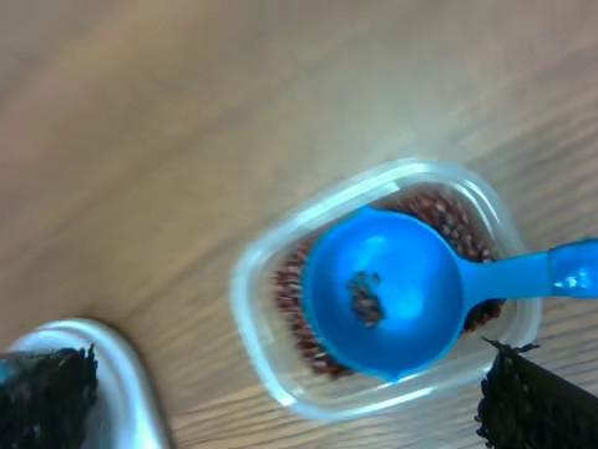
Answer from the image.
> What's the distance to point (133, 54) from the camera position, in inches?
About 14.5in.
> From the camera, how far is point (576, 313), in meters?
About 0.252m.
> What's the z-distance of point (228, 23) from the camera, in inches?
About 13.2in.
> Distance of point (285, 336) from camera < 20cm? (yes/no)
No.
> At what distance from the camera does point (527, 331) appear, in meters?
About 0.199m.
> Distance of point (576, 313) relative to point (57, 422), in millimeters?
About 280mm.
